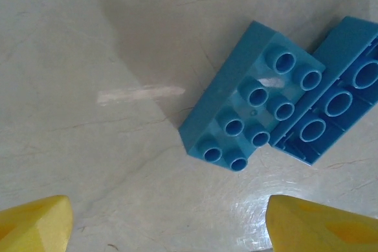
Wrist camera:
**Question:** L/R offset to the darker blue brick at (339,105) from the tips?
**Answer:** Right: 7.8 centimetres

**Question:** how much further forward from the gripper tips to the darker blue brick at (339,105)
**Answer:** ~3.6 centimetres

